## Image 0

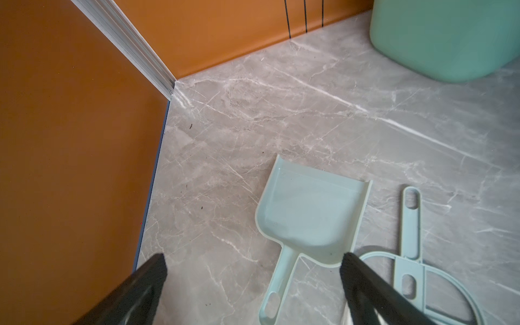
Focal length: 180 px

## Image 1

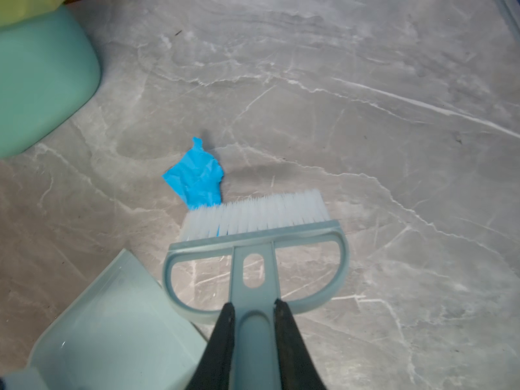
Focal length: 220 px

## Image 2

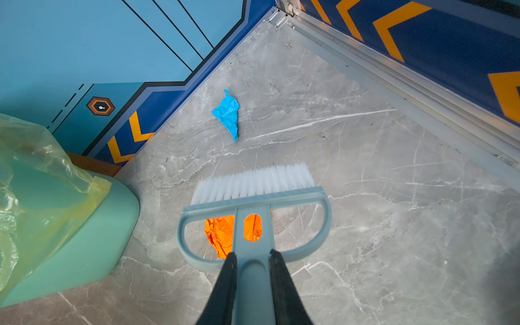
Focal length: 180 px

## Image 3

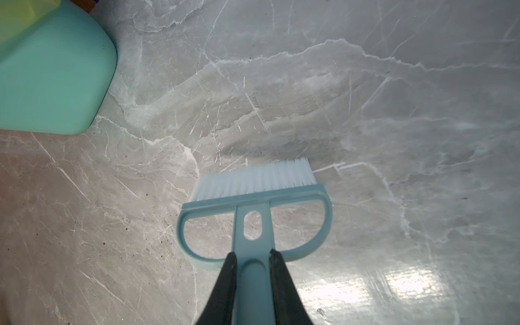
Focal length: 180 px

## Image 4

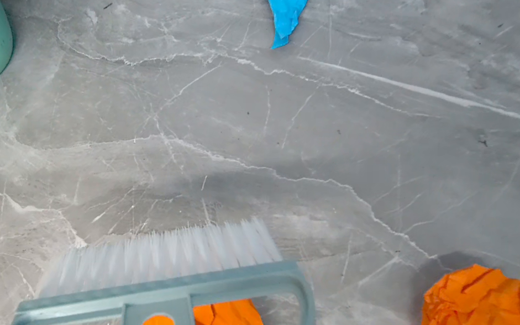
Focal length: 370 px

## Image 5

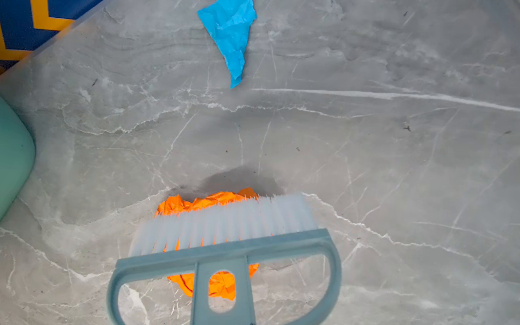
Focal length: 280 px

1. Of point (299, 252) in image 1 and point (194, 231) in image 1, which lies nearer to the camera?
point (194, 231) in image 1
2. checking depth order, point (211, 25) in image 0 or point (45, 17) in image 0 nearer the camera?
point (45, 17) in image 0
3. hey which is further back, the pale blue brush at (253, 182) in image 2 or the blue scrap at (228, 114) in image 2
blue scrap
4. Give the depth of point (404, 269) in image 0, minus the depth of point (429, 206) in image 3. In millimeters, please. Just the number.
69
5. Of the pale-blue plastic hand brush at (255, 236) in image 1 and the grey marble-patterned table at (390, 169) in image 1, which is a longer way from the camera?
grey marble-patterned table
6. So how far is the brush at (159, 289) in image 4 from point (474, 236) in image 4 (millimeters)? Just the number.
222
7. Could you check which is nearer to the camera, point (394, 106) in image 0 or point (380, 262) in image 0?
point (380, 262) in image 0
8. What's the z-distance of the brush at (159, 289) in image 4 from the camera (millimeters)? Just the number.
111
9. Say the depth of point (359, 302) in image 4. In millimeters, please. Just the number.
249
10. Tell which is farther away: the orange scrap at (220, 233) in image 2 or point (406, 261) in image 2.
orange scrap at (220, 233) in image 2
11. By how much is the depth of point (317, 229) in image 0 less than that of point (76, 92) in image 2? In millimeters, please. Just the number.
115
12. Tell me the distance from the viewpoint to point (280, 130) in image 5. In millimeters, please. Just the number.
268
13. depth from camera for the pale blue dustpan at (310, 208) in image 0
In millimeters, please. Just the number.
255
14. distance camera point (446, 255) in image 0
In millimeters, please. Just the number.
199
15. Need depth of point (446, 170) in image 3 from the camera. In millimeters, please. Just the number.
130
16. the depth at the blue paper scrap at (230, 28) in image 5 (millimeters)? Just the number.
297
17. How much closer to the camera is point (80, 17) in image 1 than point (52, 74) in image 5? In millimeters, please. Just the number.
48
